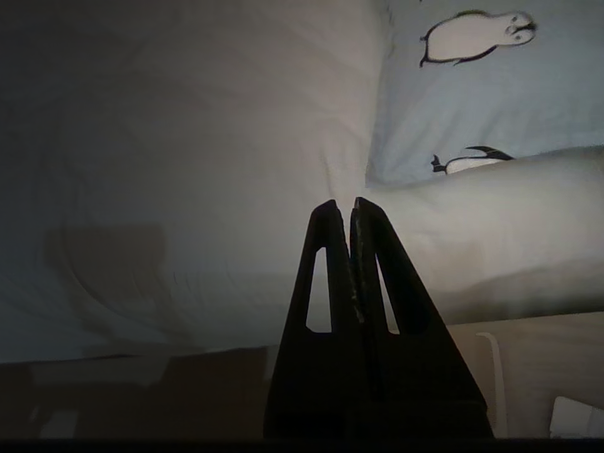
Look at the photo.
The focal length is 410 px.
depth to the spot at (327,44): 62 cm.
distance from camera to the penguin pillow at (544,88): 40 cm.
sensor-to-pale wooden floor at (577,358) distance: 44 cm.
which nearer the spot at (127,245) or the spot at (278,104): The spot at (127,245).
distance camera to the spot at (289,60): 61 cm.
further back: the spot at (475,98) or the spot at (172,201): The spot at (172,201).
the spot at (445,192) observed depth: 47 cm.
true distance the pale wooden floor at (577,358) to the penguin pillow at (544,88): 29 cm.
